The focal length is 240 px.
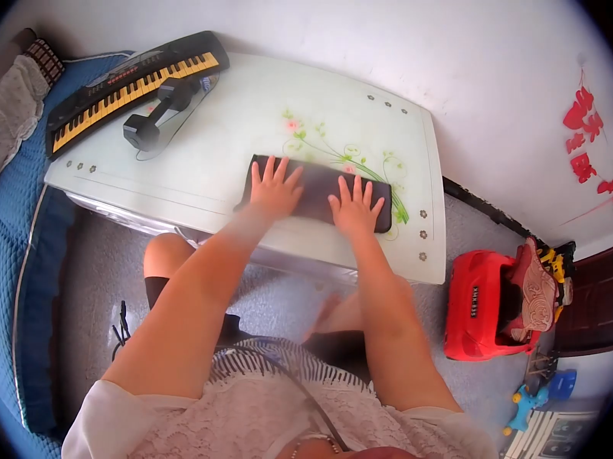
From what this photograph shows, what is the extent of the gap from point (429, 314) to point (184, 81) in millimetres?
1480

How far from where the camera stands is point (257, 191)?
509 millimetres

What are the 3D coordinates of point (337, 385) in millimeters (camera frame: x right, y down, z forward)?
(41, 195, 246)

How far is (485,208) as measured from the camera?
4.384ft

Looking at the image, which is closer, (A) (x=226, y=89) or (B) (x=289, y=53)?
(A) (x=226, y=89)

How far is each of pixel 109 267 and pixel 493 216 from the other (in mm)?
2420

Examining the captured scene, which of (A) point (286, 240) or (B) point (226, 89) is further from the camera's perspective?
(B) point (226, 89)

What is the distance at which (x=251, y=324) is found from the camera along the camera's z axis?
2.860 feet

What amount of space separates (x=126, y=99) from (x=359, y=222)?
2.627 feet

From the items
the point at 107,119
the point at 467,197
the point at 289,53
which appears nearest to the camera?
the point at 107,119

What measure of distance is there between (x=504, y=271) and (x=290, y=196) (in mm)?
1090

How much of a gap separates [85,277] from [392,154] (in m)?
1.39

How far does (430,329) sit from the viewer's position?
108.8cm

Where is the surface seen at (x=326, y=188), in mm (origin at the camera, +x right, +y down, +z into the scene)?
(49, -99, 566)

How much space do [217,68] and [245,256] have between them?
665 mm

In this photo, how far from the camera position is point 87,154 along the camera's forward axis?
45.9 cm

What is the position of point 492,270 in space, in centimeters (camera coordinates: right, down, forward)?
(87.8, 19.3, 84.1)

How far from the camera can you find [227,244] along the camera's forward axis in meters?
0.36

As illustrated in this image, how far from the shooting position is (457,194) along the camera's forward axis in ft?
4.54

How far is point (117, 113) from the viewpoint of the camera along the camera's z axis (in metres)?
0.49

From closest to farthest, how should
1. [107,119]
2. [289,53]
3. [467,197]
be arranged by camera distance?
[107,119]
[289,53]
[467,197]

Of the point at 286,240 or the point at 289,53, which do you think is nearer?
the point at 286,240

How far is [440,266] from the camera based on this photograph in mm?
602
